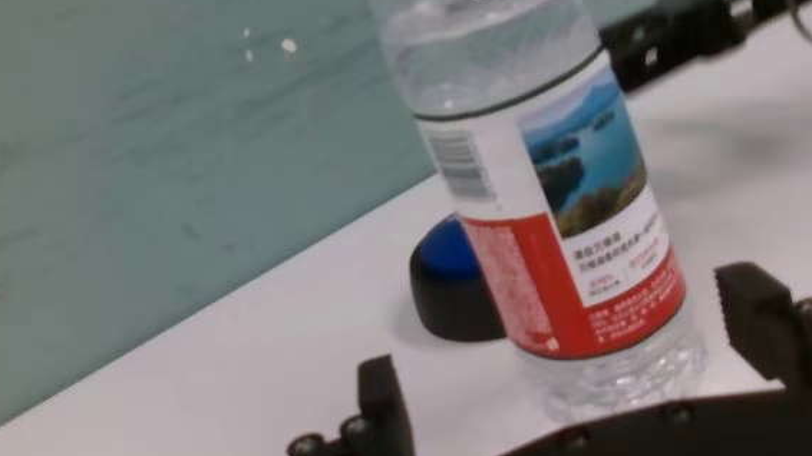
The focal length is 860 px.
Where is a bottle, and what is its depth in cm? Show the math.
Position in the image: (501, 65)
Edge pixels: (427, 143), (611, 72)
Apparent size = √((611 − 427)² + (143 − 72)²) = 197 px
Real size ≈ 5.9 cm
Depth = focal length × real size / apparent size = 860 × 5.9 / 197 = 25.8 cm
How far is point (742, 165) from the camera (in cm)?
43.5
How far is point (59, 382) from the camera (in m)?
0.512
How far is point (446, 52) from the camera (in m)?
0.251
